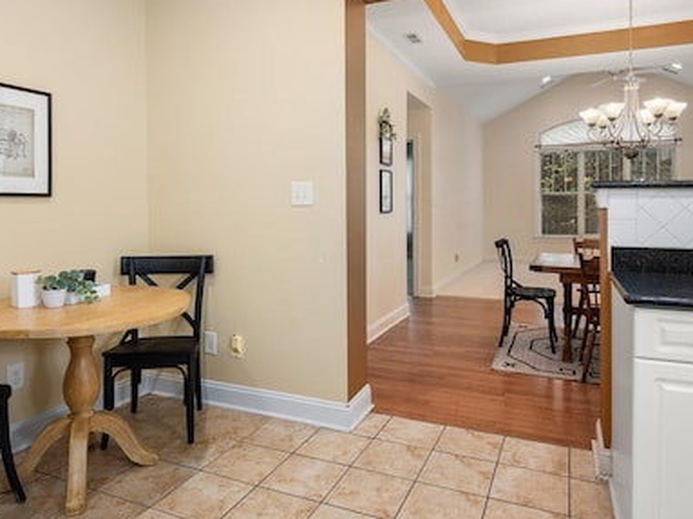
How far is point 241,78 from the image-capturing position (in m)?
2.69

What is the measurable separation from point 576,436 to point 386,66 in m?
3.39

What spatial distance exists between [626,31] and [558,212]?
4742 mm

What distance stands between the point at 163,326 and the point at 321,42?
6.30ft

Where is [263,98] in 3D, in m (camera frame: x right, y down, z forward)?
(-0.46, -0.90, 2.65)

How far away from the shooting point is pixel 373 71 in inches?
166

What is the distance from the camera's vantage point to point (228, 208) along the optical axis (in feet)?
9.24

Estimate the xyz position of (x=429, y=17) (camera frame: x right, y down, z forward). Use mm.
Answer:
(654, -1918, 3750)

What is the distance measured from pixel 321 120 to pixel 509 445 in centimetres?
187

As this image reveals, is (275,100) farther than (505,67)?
No

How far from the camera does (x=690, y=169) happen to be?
26.9 ft

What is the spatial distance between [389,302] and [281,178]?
2510 mm

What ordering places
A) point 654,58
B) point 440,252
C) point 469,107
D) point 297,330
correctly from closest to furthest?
point 297,330 < point 654,58 < point 440,252 < point 469,107

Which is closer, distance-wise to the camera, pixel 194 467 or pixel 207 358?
pixel 194 467

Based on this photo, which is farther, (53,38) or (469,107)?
(469,107)

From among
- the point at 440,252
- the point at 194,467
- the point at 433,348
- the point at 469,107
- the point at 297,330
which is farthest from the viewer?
the point at 469,107

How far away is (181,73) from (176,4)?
413mm

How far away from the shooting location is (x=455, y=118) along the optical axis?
23.8ft

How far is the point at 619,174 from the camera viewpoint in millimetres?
8498

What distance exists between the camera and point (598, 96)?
8414 mm

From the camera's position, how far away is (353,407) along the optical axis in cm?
271

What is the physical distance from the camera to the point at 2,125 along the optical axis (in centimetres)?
219

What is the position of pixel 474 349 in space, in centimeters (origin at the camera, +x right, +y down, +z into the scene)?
(102, 70, 407)
